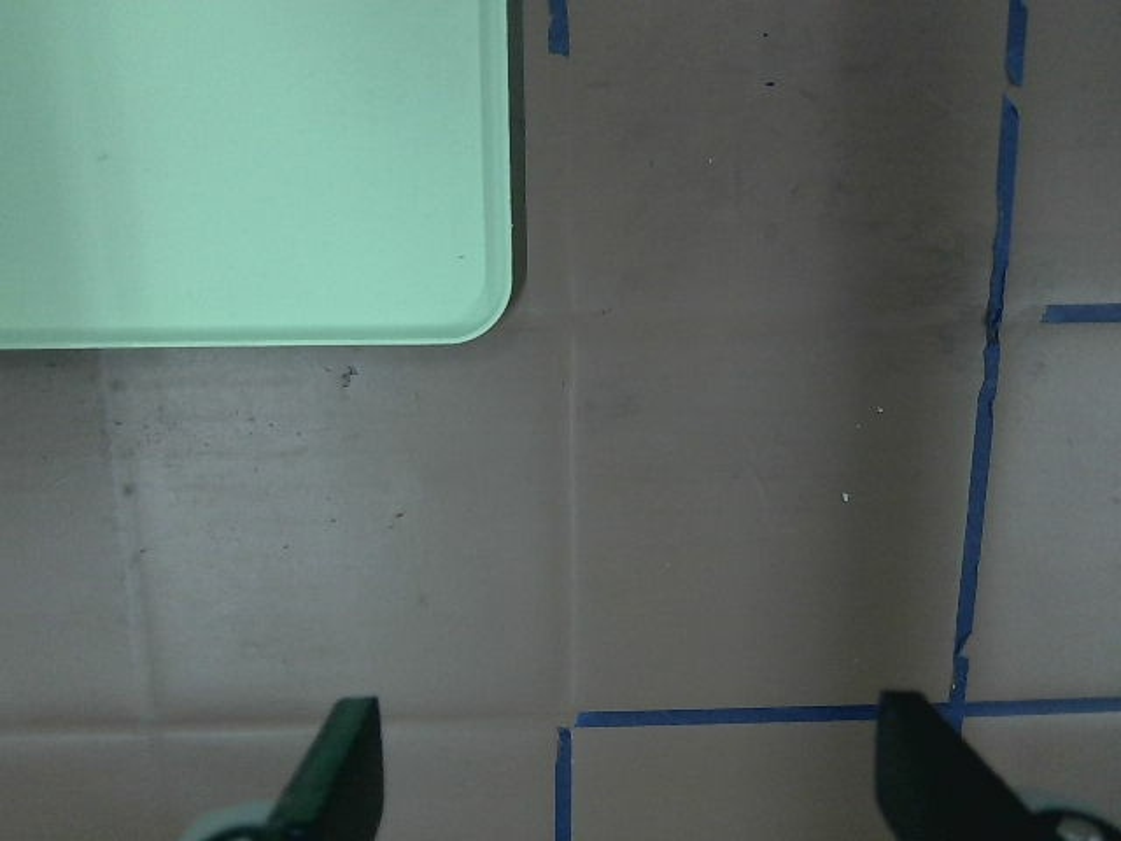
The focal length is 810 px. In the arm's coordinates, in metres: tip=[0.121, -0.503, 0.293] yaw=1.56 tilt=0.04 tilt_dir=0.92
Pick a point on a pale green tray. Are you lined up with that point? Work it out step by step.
Pale green tray: at (232, 170)
Spot straight below the gripper: (572, 460)
Gap right in the picture ≈ -0.170 m
Gap up in the picture ≈ 0.156 m
Picture right, in the arm's axes = (cos(yaw), sin(yaw)) = (cos(1.56), sin(1.56)) = (0.011, 1.000)
Picture up, in the arm's axes = (-sin(yaw), cos(yaw)) = (-1.000, 0.011)
Move = gap right × picture right + gap up × picture up = -0.170 × (0.011, 1.000) + 0.156 × (-1.000, 0.011) = (-0.158, -0.168) m
New position = tip + move = (0.121, -0.503) + (-0.158, -0.168) = (-0.037, -0.671) m
Length of the move = √((-0.158)² + (-0.168)²) = 0.231 m
Lined up (within 0.02 m)? 0.231 ≥ 0.02, so no
